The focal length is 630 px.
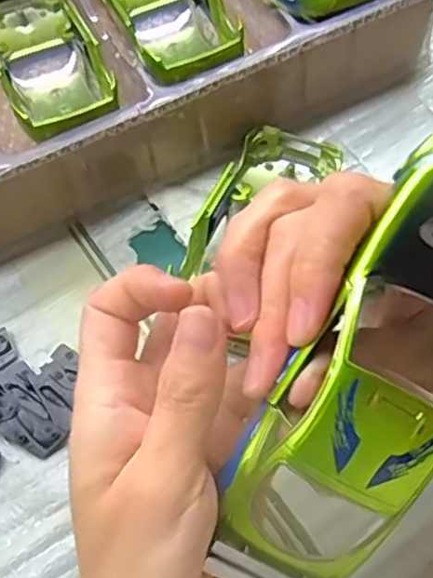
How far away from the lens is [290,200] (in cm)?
18.4

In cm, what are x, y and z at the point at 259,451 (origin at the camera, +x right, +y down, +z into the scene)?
(1.2, 4.4, 16.6)

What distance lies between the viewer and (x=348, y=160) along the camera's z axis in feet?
1.169

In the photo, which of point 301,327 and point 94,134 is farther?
point 94,134

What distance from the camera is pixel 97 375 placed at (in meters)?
0.186

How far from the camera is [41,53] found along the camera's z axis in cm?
38.7

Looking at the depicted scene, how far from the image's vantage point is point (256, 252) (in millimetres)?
177

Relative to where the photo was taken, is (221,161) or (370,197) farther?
(221,161)

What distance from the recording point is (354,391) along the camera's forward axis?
15.1cm

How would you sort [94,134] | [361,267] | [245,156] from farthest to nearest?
1. [245,156]
2. [94,134]
3. [361,267]

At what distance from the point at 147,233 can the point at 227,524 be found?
0.644 ft

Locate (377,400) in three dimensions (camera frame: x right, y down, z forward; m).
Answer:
(0.039, 0.027, 0.150)

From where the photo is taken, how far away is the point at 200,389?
0.172 metres

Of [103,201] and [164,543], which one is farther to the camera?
[103,201]

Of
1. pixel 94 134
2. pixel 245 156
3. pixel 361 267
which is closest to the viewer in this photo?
pixel 361 267

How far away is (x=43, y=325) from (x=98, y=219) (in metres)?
0.066

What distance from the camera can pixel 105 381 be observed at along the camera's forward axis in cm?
18.5

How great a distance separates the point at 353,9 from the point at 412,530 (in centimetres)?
26.0

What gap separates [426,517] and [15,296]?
0.226 m

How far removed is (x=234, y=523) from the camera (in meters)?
0.173

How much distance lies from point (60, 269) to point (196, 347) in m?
0.180

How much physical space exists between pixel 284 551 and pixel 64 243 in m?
0.220

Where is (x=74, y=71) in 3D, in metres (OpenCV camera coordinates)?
(-0.080, -0.121, 0.380)
